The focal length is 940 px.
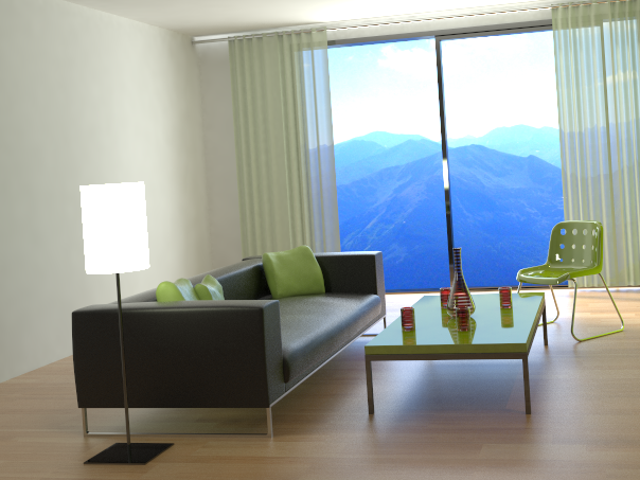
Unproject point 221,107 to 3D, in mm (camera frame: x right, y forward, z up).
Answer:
(-979, 9388, 1325)

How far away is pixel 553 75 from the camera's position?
14380 millimetres

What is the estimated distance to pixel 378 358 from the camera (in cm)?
476

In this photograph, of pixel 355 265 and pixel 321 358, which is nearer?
pixel 321 358

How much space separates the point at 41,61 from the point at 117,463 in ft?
11.6

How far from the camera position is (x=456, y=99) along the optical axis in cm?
1480

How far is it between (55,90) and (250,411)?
318 centimetres

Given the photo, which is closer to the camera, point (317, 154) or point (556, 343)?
point (556, 343)

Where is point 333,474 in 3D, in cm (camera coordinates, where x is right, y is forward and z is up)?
(6, 393, -96)

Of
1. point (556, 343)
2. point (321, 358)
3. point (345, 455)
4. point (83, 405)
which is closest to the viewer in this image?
point (345, 455)

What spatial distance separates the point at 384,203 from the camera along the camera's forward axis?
1506 centimetres

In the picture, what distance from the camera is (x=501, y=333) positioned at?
484cm

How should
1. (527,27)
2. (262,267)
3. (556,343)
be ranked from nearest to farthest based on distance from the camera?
(556,343) < (262,267) < (527,27)

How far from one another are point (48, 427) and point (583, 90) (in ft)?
18.0

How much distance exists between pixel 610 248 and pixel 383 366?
3.34 m

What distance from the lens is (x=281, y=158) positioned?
9.12m

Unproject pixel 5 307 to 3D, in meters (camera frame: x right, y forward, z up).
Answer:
(-2.06, 6.33, -0.44)

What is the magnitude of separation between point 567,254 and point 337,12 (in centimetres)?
312

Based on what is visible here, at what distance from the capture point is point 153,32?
333 inches

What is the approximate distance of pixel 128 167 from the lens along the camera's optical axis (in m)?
7.97

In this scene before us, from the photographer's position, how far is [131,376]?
468 cm

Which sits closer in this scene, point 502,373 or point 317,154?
point 502,373

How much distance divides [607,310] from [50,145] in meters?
4.38
